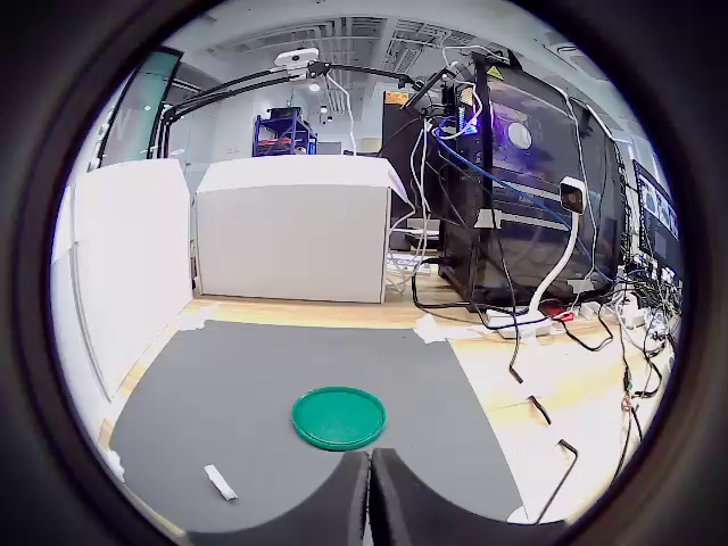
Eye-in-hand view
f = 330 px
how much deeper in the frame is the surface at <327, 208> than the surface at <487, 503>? Approximately 324 millimetres
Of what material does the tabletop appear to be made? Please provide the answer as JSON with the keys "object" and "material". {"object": "tabletop", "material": "wood"}
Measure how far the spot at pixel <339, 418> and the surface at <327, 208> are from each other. Approximately 317 millimetres
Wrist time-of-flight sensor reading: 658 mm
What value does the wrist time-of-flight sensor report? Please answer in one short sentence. The wrist time-of-flight sensor reports 658 mm.
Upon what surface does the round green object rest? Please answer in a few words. On the grey mat.
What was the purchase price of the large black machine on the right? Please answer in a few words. The photo cannot show that.
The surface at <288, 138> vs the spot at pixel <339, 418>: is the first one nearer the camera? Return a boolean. False
